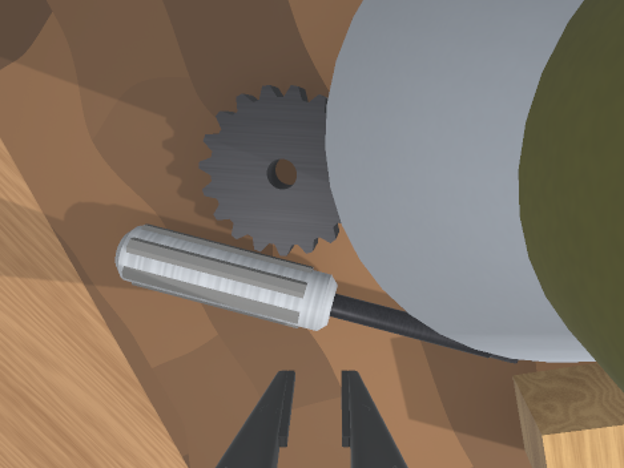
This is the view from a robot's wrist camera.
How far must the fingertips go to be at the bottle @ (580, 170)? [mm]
137
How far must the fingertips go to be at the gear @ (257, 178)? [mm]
68
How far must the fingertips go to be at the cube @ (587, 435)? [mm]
87
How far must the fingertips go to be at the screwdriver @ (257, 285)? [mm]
36
